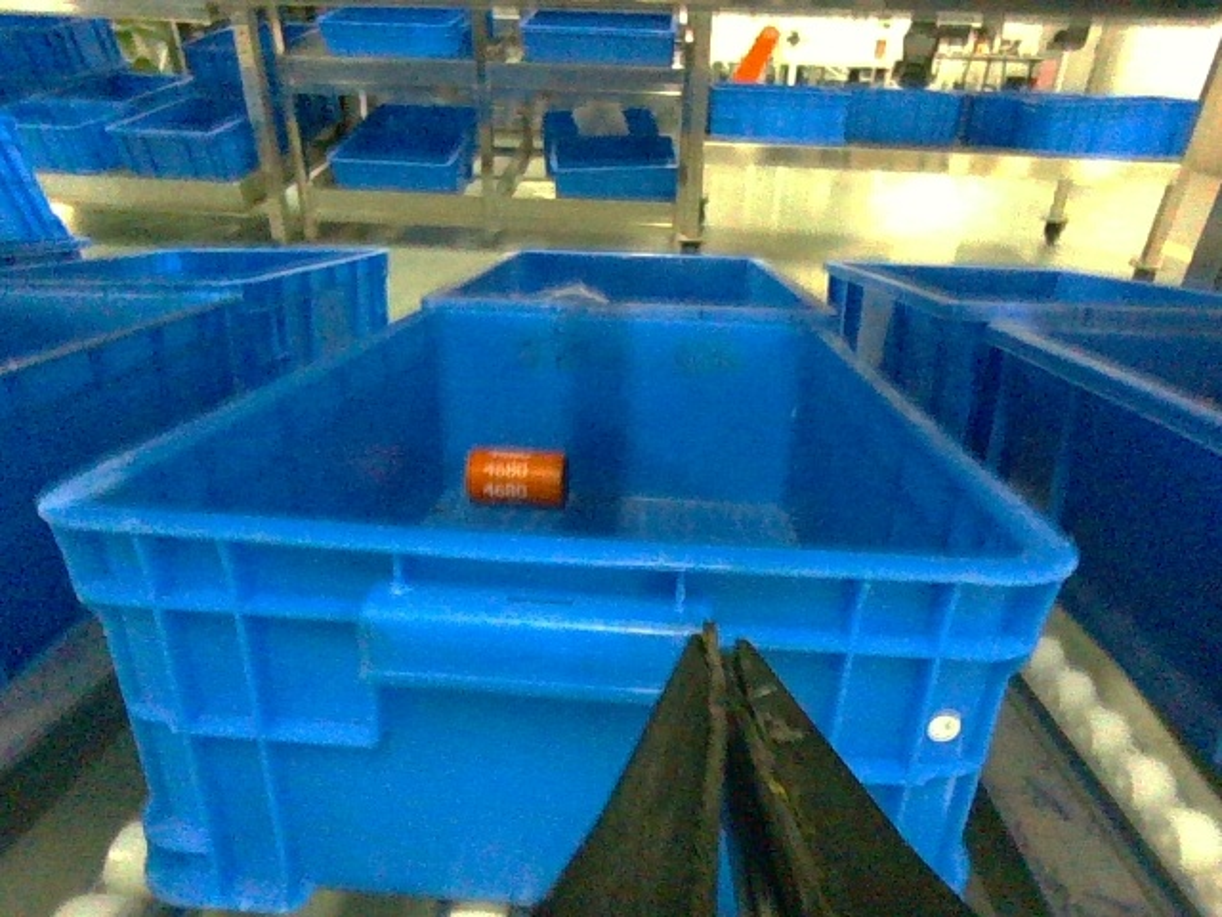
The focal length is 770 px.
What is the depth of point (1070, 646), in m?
0.487
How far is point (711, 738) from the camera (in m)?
0.079
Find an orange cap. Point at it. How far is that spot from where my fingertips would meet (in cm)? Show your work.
Where the fingertips would meet: pixel (692, 647), depth ~ 10.1 cm
Orange cap: pixel (514, 476), depth ~ 60.4 cm
Forward = object depth - fingertip depth = 60.4 - 10.1 = 50.3 cm
Right of the fingertips ~ -9.5 cm
Down from the fingertips ~ -2.1 cm
Distance = sqrt(forward**2 + right**2 + down**2) = sqrt(50.3**2 + (-9.5)**2 + (-2.1)**2) = 51.2 cm
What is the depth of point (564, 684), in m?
0.224
